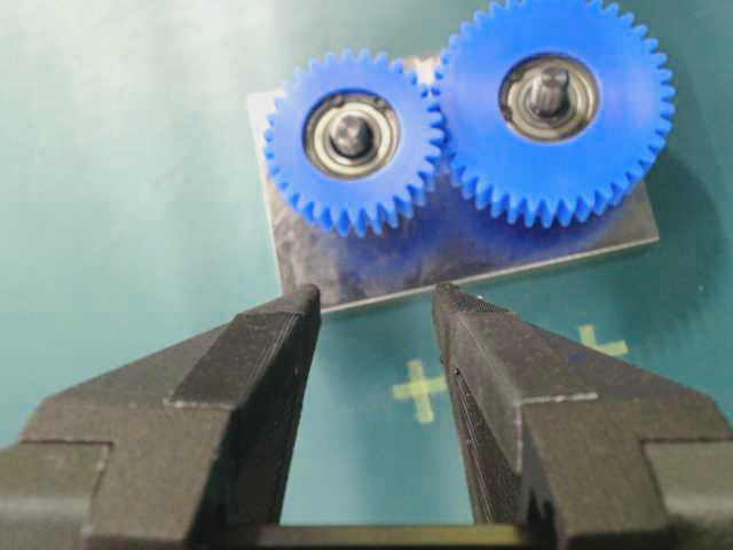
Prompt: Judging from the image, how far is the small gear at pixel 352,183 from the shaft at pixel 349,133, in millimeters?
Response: roughly 17 mm

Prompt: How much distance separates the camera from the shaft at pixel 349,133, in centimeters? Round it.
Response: roughly 25 cm

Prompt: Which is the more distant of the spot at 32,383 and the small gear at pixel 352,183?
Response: the spot at 32,383

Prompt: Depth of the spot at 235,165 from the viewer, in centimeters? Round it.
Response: roughly 33 cm

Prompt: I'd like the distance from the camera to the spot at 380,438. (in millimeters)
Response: roughly 300 mm

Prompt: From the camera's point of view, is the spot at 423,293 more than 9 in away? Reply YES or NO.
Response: YES

